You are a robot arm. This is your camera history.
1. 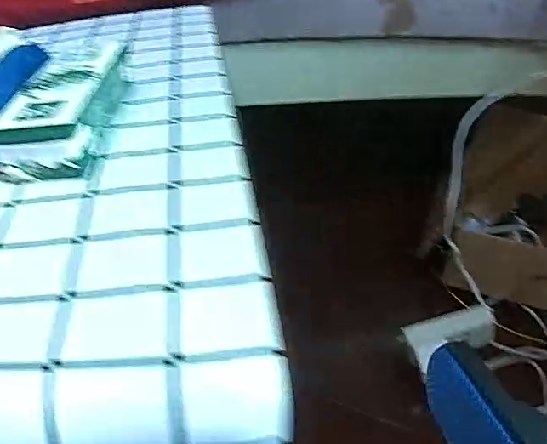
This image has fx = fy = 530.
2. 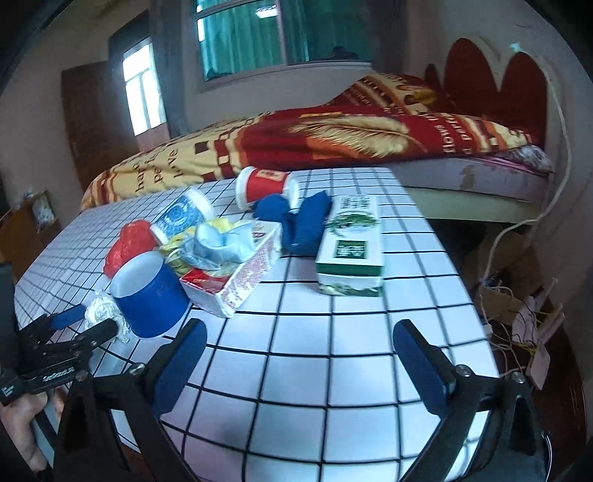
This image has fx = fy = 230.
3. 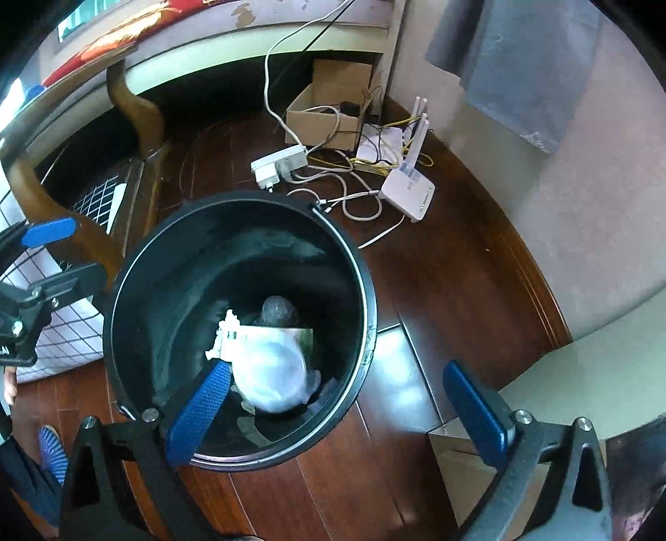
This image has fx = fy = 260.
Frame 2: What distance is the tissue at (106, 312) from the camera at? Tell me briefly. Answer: From the lens, the tissue at (106, 312) is about 6.5 inches away.
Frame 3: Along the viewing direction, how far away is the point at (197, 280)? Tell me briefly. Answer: The depth of the point at (197, 280) is 11.2 inches.
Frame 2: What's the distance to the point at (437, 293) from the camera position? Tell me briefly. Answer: The distance from the camera to the point at (437, 293) is 7.0 inches.
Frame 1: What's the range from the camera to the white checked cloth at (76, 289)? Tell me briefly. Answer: In camera coordinates, the white checked cloth at (76, 289) has a depth of 8.3 inches.
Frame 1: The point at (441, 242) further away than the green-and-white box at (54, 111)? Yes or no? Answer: Yes
